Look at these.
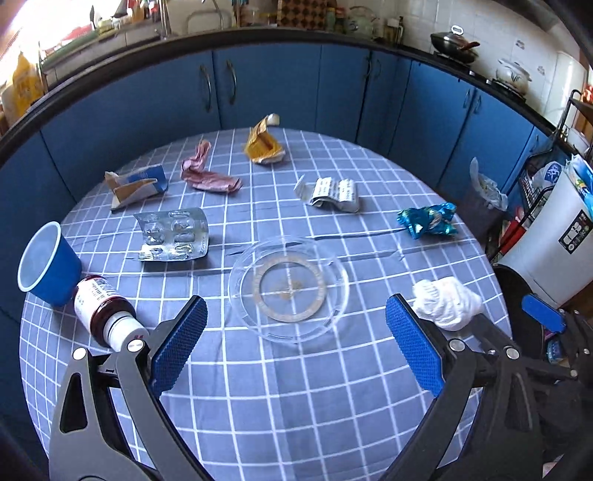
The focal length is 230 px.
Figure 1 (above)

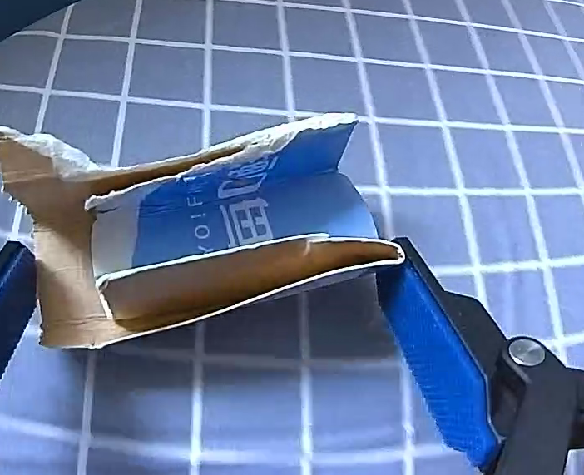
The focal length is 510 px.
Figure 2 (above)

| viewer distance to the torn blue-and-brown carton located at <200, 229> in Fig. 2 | 115 mm |
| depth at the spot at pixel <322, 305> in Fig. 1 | 169 mm |
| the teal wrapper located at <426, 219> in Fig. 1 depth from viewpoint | 195 mm |
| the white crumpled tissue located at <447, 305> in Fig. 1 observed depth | 141 mm |
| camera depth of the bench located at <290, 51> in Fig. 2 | 172 mm |
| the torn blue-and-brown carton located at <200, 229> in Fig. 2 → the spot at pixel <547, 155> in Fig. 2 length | 132 mm |
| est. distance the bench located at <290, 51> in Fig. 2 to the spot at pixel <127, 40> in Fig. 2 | 58 mm |
